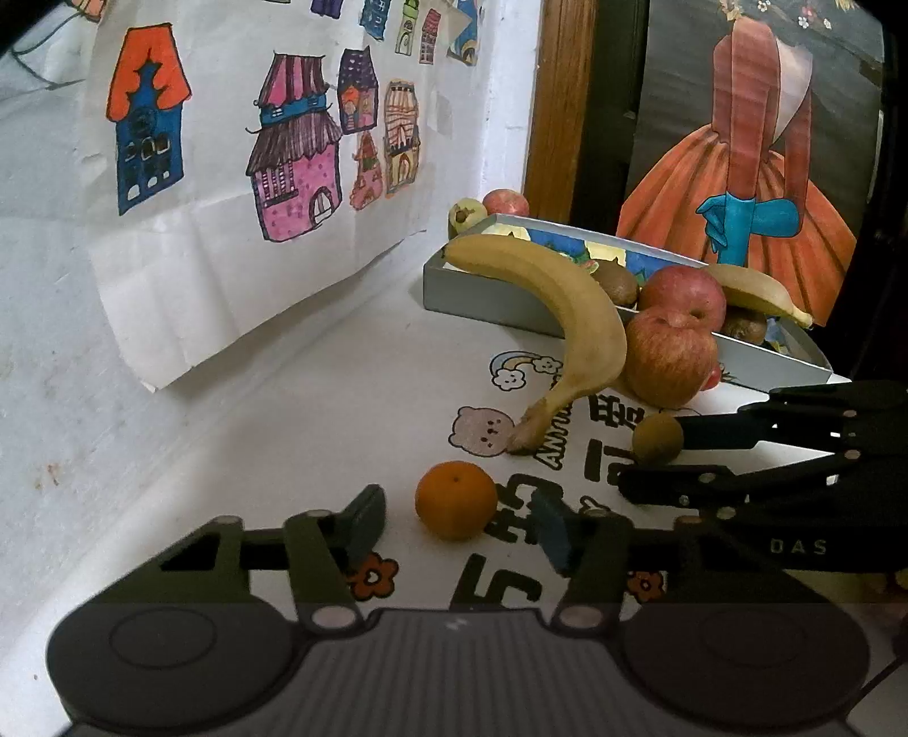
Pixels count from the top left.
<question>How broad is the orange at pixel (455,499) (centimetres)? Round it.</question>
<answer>About 3 centimetres</answer>
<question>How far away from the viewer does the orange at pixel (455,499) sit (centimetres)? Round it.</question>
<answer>About 15 centimetres</answer>
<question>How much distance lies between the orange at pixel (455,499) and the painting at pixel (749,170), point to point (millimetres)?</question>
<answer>About 895 millimetres</answer>
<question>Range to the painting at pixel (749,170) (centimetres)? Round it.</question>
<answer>About 61 centimetres</answer>
